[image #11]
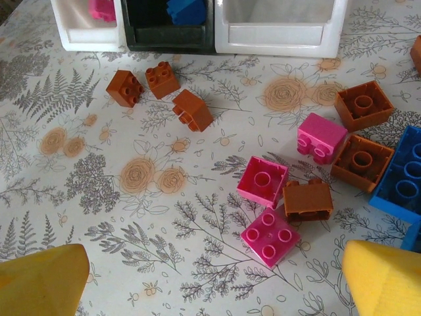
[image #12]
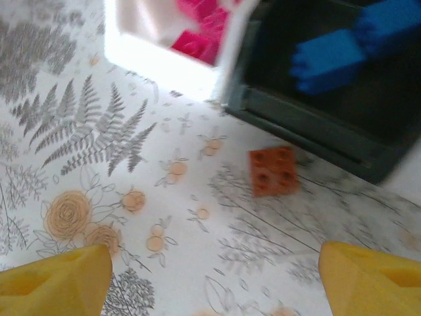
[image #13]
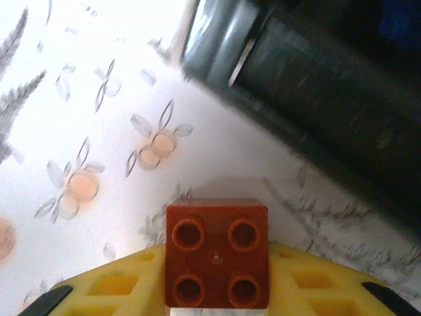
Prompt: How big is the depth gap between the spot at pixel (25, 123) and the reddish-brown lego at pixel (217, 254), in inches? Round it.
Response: 1

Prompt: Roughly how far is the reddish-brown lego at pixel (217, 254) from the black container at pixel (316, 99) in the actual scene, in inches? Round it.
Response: 2

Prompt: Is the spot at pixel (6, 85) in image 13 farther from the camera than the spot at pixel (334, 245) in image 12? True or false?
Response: True.

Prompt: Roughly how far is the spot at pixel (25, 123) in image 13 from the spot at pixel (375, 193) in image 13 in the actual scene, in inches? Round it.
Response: 5

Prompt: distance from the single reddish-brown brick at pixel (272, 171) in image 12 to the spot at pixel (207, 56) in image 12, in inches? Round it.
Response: 5

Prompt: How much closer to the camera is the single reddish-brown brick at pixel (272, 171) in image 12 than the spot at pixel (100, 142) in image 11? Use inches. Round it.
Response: 5

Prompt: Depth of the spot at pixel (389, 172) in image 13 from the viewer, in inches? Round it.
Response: 2

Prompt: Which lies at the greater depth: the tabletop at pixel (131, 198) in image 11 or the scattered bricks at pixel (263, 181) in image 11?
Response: tabletop

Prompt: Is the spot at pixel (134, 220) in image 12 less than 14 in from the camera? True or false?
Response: True.

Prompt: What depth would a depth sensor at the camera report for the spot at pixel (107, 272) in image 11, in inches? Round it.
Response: 9

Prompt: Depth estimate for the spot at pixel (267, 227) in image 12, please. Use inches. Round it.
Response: 7

